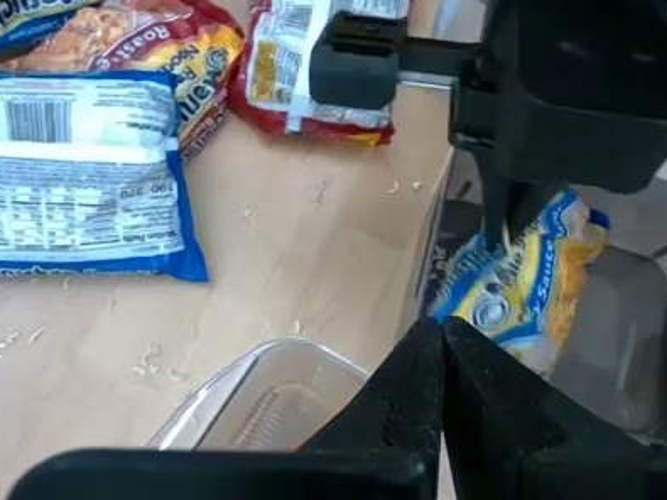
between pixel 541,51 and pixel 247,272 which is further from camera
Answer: That would be pixel 247,272.
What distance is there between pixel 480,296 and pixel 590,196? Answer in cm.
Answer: I'd say 16.3 cm.
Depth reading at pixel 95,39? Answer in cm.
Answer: Depth: 33.1 cm.
